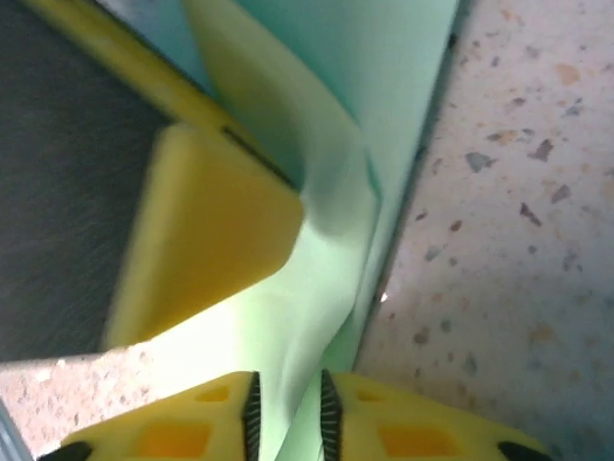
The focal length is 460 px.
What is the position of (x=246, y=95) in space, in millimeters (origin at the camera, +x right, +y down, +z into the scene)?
(-15, -33, 110)

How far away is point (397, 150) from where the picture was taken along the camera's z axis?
8.8 centimetres

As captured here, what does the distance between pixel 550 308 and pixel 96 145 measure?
7.1 cm

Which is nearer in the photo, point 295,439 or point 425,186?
point 425,186

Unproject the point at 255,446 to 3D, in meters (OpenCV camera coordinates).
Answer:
(-0.010, 0.040, 0.085)

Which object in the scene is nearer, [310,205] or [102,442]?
[102,442]

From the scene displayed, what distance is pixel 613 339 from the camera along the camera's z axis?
6.9 centimetres

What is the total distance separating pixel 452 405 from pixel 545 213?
39mm

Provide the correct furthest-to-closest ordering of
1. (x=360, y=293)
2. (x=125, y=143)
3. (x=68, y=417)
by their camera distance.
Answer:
(x=68, y=417) → (x=360, y=293) → (x=125, y=143)

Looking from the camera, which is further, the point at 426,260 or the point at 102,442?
the point at 426,260

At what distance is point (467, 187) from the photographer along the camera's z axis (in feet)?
0.26

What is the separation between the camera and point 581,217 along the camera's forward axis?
0.07 metres

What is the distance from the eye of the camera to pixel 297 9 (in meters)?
0.10

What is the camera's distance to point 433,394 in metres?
0.09

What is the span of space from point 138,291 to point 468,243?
0.181 feet

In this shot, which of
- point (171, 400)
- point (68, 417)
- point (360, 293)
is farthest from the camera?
point (68, 417)

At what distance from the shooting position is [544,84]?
2.80 inches

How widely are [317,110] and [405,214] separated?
0.096 ft

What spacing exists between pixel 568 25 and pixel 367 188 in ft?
0.14

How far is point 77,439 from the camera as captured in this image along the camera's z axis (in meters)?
0.06

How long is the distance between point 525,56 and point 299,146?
4.7 centimetres

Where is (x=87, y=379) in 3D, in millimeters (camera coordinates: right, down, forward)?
(-92, 62, 187)

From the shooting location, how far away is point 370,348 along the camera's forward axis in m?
0.10
